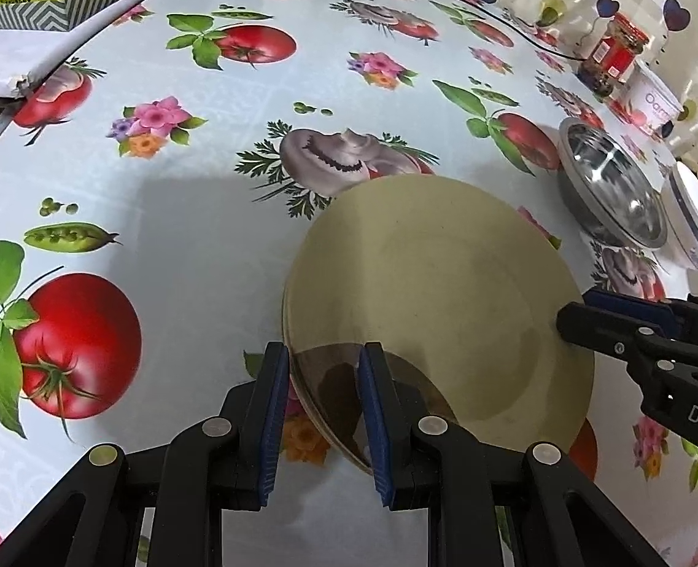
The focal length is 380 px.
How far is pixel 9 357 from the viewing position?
4.57 inches

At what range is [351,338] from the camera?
5.42 inches

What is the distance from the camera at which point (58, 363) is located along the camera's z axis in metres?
0.12

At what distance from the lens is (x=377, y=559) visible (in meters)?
0.13

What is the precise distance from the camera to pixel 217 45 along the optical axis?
0.24m

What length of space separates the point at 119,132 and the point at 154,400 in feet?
0.51

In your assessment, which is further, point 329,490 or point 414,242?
point 414,242

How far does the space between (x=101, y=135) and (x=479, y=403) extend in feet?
0.81

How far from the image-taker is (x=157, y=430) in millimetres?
127

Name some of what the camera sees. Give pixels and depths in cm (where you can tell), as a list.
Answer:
- blue band [695, 228]
- steel bowl [613, 191]: 27.3 cm
- round tan plate [447, 288]: 16.6 cm

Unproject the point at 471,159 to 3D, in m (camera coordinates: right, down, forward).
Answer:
(0.087, -0.085, 0.246)

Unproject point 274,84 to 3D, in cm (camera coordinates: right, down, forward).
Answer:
(-4.9, -13.5, 22.9)

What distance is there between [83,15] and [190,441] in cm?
38.4

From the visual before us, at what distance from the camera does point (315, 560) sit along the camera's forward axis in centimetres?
12.0

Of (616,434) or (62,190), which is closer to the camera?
(62,190)

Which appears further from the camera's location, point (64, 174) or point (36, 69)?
point (36, 69)

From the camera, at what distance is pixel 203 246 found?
0.17 m

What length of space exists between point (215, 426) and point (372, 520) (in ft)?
0.32
